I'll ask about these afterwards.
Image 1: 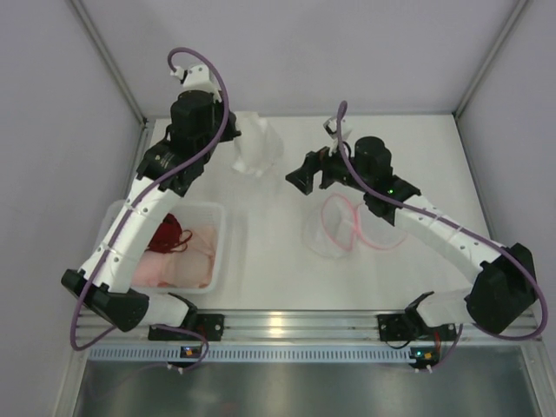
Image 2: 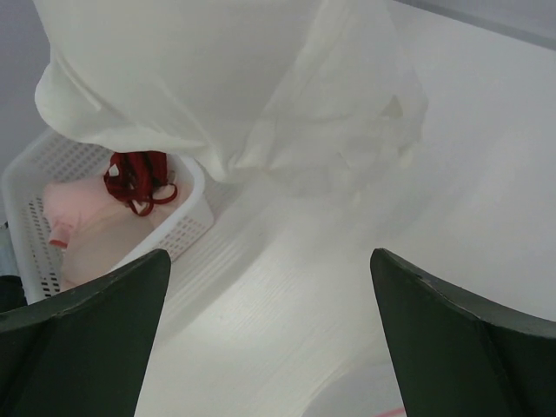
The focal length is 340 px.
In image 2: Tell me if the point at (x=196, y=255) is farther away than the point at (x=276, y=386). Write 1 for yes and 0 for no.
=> 1
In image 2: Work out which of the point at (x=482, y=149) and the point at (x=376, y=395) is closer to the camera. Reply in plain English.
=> The point at (x=376, y=395) sits closer.
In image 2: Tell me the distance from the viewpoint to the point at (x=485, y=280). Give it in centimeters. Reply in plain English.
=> About 34.0cm from the camera.
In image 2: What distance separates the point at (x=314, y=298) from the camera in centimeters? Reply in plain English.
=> Roughly 39.4cm from the viewpoint.
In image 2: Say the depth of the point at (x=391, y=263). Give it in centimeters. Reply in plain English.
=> It's about 12.8cm away.
